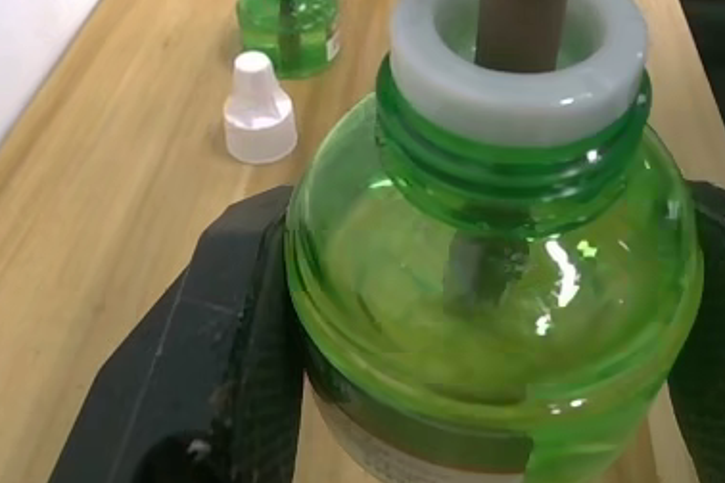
What's your best estimate of how long the white cap is in cm?
Answer: 4.4cm
What does the white cap measure across in cm?
Answer: 2.7cm
Which is nearer to us in this shot, the white cap or the small bottle?
Answer: the small bottle
